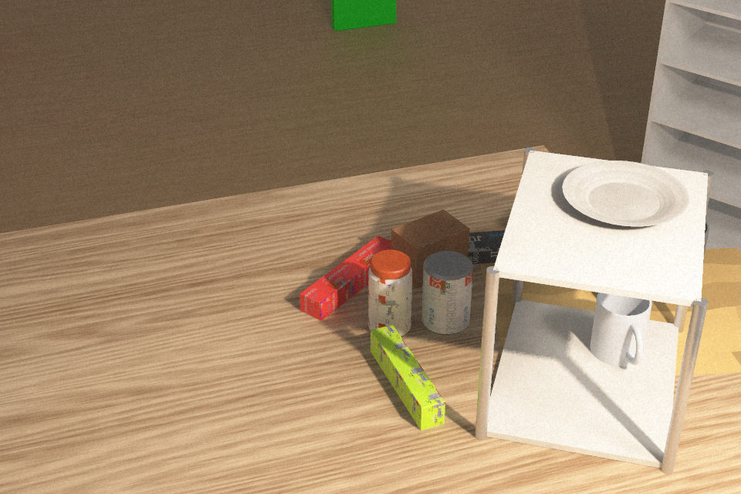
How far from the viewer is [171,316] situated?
181.0cm

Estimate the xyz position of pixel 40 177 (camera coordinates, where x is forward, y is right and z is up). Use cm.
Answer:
(371.4, -105.1, 22.0)

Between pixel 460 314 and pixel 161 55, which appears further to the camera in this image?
pixel 161 55

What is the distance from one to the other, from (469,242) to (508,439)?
0.435 m

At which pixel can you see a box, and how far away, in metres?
(429, 240), 1.844 metres

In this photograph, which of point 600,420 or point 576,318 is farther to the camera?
point 576,318

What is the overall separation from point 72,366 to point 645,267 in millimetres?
838

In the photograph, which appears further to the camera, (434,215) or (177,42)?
(177,42)

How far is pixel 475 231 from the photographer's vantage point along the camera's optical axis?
2007mm

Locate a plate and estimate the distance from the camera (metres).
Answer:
(625, 193), 1.573 metres

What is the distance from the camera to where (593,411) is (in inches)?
63.69

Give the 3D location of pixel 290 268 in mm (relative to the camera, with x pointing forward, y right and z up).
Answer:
(1917, -131, -35)

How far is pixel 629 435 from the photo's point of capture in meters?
1.577

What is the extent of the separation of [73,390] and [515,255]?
0.670 meters

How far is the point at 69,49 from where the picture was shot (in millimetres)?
4505

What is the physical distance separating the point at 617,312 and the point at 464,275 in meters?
0.236

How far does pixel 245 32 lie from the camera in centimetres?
463.5

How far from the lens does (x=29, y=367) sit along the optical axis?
5.615 feet

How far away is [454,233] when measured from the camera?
1.861 meters
